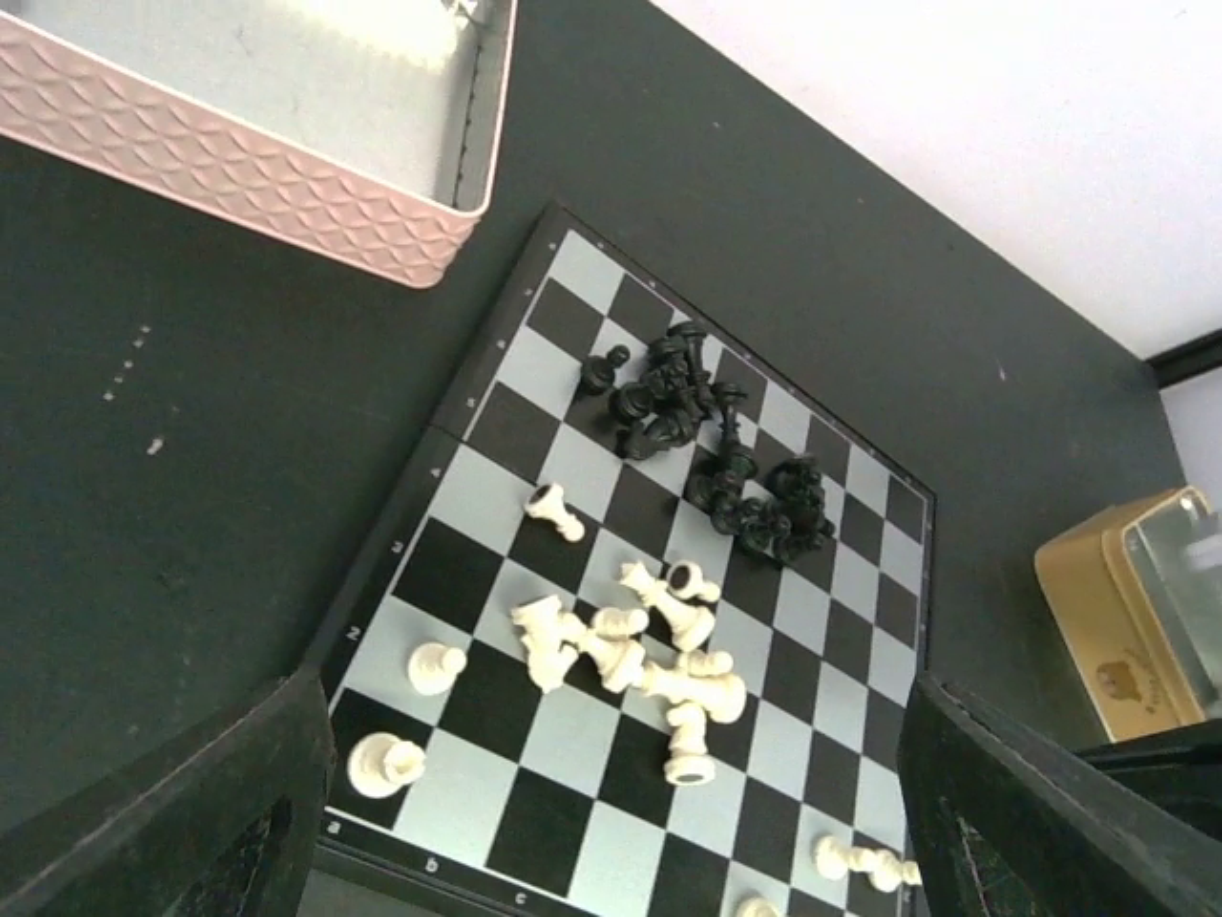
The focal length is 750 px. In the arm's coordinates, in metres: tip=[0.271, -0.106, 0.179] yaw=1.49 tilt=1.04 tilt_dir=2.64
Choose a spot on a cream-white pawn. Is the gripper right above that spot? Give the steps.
Cream-white pawn: at (384, 763)
Spot straight below the gripper: (299, 782)
Gap right in the picture ≈ 0.014 m
Gap up in the picture ≈ 0.004 m
Picture right, in the arm's axes = (cos(yaw), sin(yaw)) = (cos(1.49), sin(1.49)) = (0.081, 0.997)
Picture up, in the arm's axes = (-sin(yaw), cos(yaw)) = (-0.997, 0.081)
Move = gap right × picture right + gap up × picture up = 0.014 × (0.081, 0.997) + 0.004 × (-0.997, 0.081) = (-0.003, 0.014) m
Goal = tip + move = (0.271, -0.106) + (-0.003, 0.014) = (0.268, -0.092) m
Length of the move = √((-0.003)² + 0.014²) = 0.014 m
Lined up (within 0.02 m)? 0.014 < 0.02, so yes
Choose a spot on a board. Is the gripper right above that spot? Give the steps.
Board: at (541, 810)
Spot straight below the gripper: (299, 782)
Gap right in the picture ≈ 0.074 m
Gap up in the picture ≈ -0.006 m
Picture right, in the arm's axes = (cos(yaw), sin(yaw)) = (cos(1.49), sin(1.49)) = (0.081, 0.997)
Picture up, in the arm's axes = (-sin(yaw), cos(yaw)) = (-0.997, 0.081)
Move = gap right × picture right + gap up × picture up = 0.074 × (0.081, 0.997) + (-0.006) × (-0.997, 0.081) = (0.012, 0.073) m
Goal = tip + move = (0.271, -0.106) + (0.012, 0.073) = (0.283, -0.033) m
Length of the move = √(0.012² + 0.073²) = 0.074 m
Lined up (within 0.02 m)? 0.074 ≥ 0.02, so no
